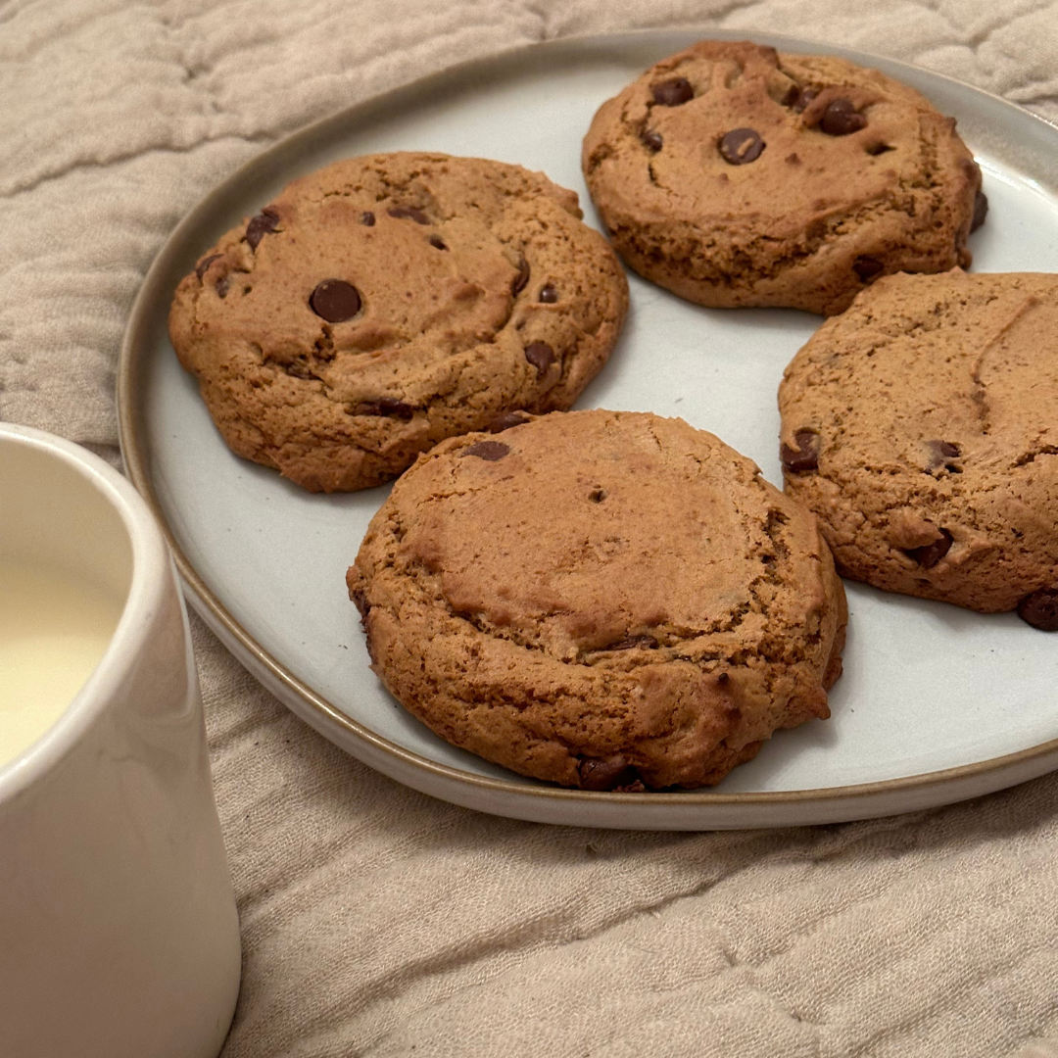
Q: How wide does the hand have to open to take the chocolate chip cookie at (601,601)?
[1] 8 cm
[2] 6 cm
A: [1]
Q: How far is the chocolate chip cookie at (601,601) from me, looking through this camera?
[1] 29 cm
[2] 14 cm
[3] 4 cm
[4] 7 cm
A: [1]
